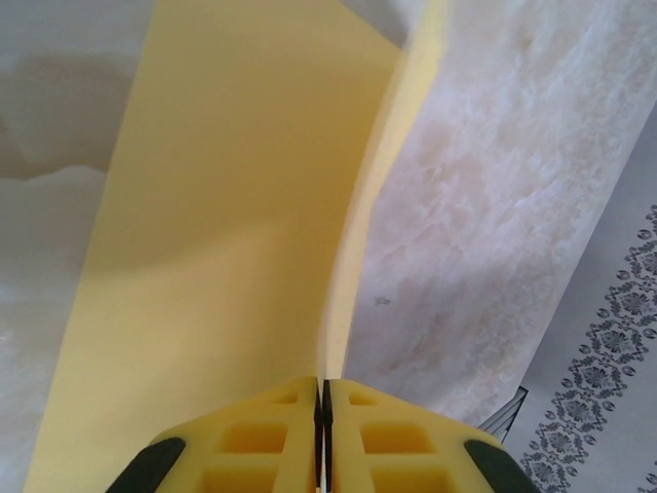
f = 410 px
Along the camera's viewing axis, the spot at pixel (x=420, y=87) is 0.164 m out.
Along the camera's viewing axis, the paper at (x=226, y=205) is 0.123 m out.
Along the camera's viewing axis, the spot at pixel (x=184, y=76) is 0.100 m out.
